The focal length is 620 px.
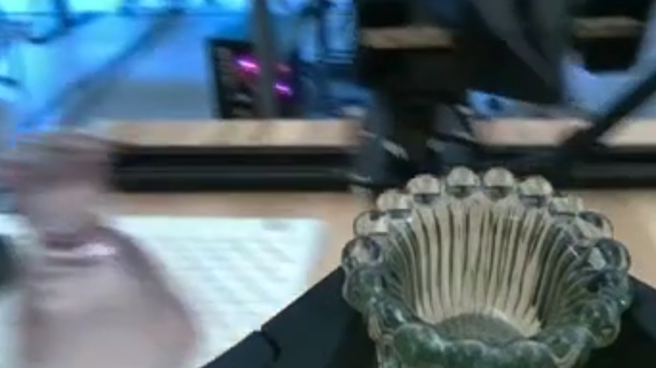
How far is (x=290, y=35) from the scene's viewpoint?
2.640m

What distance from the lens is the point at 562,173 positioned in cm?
61.5

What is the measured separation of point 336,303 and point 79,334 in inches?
8.65

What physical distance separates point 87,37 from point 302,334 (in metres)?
4.503

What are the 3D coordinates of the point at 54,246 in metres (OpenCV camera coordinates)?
(-0.096, 0.022, 0.238)

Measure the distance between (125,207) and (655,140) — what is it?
1.913 ft

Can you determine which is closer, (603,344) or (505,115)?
(603,344)

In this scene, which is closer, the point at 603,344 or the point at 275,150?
the point at 603,344

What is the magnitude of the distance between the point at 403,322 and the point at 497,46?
272mm

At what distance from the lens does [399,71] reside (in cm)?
36.8

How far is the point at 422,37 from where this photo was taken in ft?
1.165

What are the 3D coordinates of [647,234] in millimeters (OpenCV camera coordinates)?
(297, 48, 541)

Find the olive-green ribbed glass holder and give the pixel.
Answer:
[486,303]

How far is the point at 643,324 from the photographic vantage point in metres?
0.072

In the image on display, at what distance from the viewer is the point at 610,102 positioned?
1.884 feet

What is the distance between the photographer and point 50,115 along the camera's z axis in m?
3.092

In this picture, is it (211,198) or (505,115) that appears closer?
(211,198)

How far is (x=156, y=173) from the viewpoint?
69.2 centimetres
